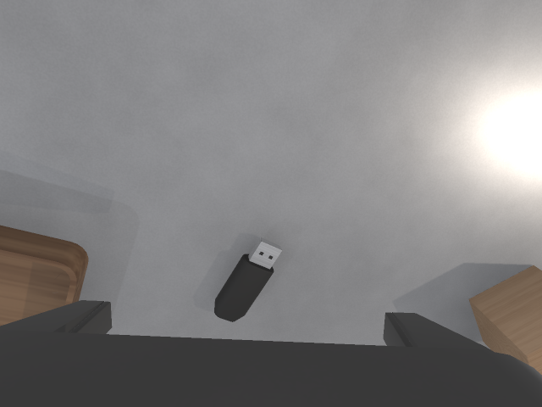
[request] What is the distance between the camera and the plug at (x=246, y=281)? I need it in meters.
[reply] 0.170 m
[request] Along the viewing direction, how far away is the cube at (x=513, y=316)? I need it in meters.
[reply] 0.195 m
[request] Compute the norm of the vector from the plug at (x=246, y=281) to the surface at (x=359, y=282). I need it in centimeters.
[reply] 6.7 cm
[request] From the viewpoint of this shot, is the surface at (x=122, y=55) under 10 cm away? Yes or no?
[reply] no
